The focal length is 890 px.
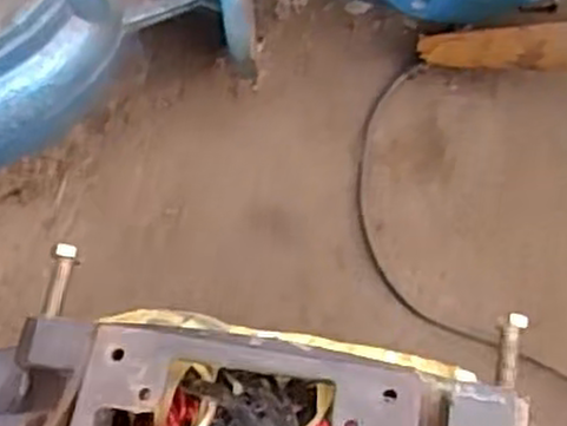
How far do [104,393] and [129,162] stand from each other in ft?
1.687

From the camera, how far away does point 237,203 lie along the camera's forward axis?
895 millimetres

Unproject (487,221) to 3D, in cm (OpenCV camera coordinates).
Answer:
(19.6, 0.8, 84.9)

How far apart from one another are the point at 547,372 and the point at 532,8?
0.388 m

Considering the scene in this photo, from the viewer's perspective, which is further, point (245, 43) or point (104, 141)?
point (104, 141)

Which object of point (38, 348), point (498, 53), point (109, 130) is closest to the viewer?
point (38, 348)

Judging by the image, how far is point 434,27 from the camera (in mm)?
909

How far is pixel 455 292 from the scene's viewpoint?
0.825 m

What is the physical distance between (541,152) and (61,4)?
0.471 meters

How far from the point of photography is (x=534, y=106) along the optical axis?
886 millimetres

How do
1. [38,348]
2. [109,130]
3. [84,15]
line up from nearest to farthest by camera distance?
1. [38,348]
2. [84,15]
3. [109,130]

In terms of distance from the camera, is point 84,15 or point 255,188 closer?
point 84,15

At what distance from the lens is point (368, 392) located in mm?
422

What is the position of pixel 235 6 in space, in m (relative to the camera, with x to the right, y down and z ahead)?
(-0.040, -0.172, 0.743)

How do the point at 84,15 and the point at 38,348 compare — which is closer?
the point at 38,348

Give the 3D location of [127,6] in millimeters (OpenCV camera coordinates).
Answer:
(-139, -184, 797)

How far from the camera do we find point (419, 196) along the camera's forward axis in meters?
0.879

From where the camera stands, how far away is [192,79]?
939 millimetres

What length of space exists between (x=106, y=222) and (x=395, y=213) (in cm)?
28.7

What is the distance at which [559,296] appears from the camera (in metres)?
0.820

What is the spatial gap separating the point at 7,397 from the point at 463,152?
0.525m

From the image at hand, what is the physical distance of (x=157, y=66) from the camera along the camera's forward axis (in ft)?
3.075

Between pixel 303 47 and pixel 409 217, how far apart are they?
224mm
